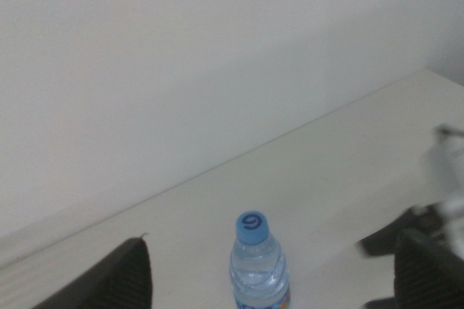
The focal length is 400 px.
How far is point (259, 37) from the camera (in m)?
0.598
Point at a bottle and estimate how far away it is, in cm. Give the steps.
Position in the image: (257, 266)
Edges: (229, 267), (285, 263)
Size in pixels = √((285 - 229)² + (267 - 263)²) = 56 px
Physical size ≈ 6.0 cm
Depth = focal length × physical size / size in pixels = 400 × 6.0 / 56 = 42.9 cm
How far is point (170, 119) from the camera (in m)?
0.592
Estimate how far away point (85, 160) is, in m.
0.553
